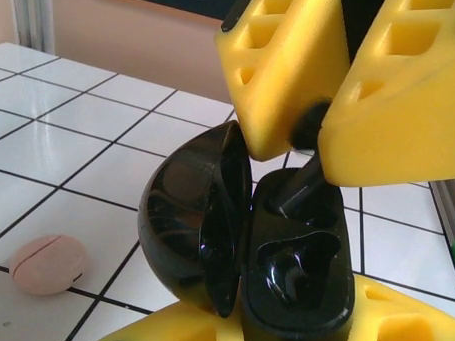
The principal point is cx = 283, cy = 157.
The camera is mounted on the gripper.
<question>What translation vector, in centimeters, points from the camera to the lid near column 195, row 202? Axes: x right, y down, z forward.</question>
<answer>(-1.4, 0.7, 6.5)</answer>
